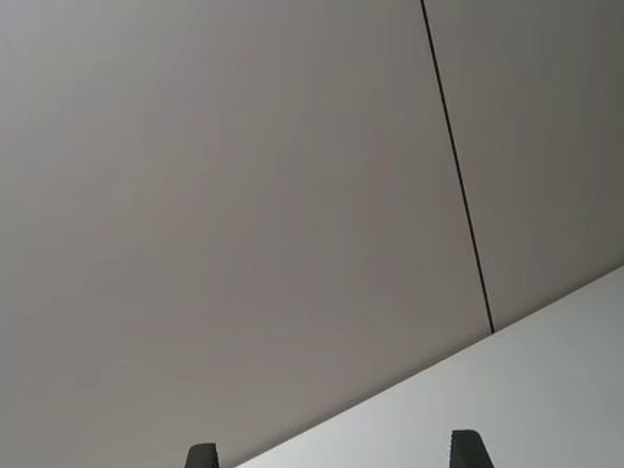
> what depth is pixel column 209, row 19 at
About 508 millimetres.
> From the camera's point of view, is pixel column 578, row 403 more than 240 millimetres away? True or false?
True.
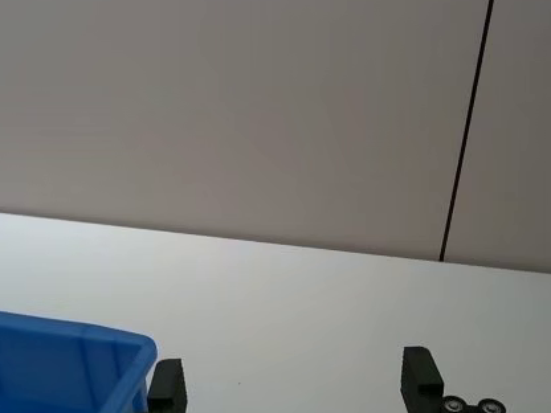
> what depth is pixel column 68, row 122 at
About 584 millimetres.
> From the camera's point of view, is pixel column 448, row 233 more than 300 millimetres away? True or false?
True.
